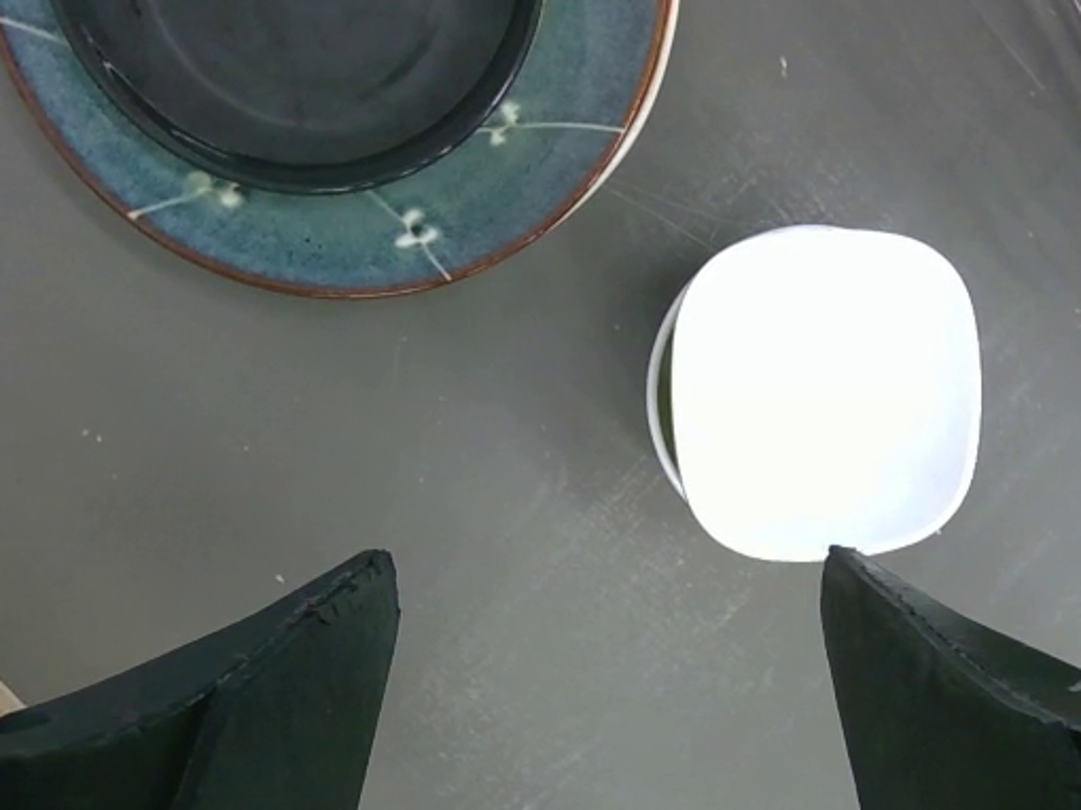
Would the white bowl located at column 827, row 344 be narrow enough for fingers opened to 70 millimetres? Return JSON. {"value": false}
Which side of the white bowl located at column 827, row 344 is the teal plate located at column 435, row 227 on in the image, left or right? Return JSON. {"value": "left"}
